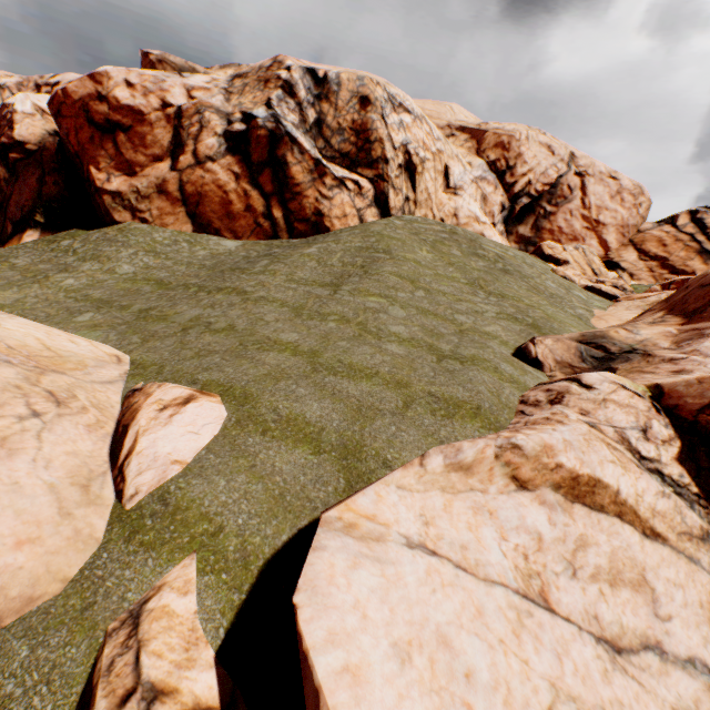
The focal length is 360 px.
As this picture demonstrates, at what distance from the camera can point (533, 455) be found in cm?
698

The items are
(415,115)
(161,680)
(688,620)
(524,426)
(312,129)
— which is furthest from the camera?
(415,115)

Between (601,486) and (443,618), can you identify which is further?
(601,486)

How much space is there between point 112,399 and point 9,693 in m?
6.49

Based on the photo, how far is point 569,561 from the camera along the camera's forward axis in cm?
584

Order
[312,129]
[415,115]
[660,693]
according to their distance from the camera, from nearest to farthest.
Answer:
[660,693] < [312,129] < [415,115]

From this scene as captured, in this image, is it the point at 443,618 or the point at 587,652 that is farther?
the point at 587,652

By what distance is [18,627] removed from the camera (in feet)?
14.7

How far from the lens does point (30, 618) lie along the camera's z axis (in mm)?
4578

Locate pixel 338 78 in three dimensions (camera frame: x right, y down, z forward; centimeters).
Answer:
(-130, -2236, 2867)

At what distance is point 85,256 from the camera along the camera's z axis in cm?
2256

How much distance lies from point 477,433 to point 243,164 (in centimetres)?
2678

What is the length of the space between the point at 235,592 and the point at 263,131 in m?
29.1

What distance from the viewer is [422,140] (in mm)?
32906

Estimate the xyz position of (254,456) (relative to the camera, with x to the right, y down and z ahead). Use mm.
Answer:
(-2089, 2112, 7387)

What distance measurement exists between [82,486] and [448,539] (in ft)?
21.0

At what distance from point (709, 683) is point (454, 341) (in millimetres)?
9912

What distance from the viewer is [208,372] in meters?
10.5

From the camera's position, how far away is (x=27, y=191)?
94.4 ft

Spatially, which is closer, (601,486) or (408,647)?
(408,647)

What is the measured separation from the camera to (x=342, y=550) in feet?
15.9

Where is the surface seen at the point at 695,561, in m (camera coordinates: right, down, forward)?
(6.23, 3.79, 6.50)

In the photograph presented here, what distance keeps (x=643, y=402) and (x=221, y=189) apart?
2832cm
